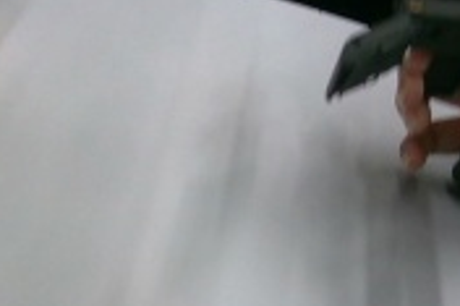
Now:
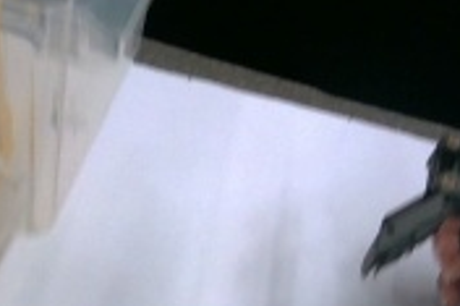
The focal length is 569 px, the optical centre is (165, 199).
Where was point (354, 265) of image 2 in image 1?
[319, 138]
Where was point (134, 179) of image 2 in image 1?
[95, 46]
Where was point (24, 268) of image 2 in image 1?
out of view
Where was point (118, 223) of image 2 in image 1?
[78, 84]
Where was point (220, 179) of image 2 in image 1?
[186, 53]
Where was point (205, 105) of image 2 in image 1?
out of view
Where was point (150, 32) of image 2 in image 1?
out of view
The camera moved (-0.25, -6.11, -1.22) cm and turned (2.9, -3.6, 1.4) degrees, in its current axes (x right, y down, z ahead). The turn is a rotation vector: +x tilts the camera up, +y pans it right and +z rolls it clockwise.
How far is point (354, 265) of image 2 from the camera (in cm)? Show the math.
In image 1: (319, 138)
Lens distortion: small
Without the rotation = (319, 138) rotated by (-2.9, 3.6, -1.4) degrees = (356, 162)
Shift in y = 162 - 265 = -103 px
Pixels from centre = 162 - 199 = -37 px
Depth = (focal length * move down - pixels from centre * move ahead) / shift = (569 * (-6.11) - (-37) * (-1.22)) / (-103) = (-3476.59 - 45.14) / (-103) = -3521.73 / (-103) = 34.2 cm
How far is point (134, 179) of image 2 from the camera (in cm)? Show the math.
In image 1: (95, 46)
Lens distortion: small
Without the rotation = (95, 46) rotated by (-2.9, 3.6, -1.4) degrees = (128, 79)
Shift in y = 79 - 179 = -100 px
Pixels from centre = 79 - 199 = -120 px
Depth = (focal length * move down - pixels from centre * move ahead) / shift = (569 * (-6.11) - (-120) * (-1.22)) / (-100) = (-3476.59 - 146.4) / (-100) = -3622.99 / (-100) = 36.2 cm
